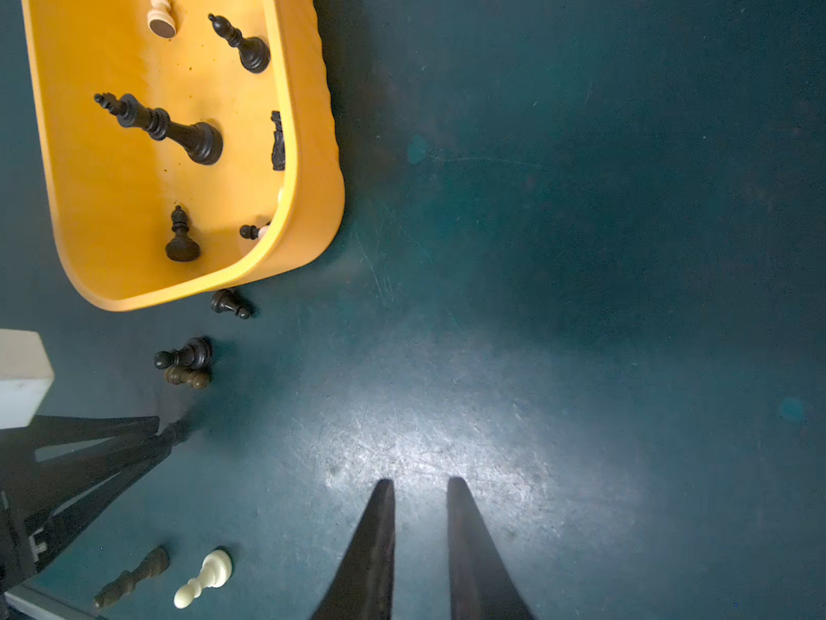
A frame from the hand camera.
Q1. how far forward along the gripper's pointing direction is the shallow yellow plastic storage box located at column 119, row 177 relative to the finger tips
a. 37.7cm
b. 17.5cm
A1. b

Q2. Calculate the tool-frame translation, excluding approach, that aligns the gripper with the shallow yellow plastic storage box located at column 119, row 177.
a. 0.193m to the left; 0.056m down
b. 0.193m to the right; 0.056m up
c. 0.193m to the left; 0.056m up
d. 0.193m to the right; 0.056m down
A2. c

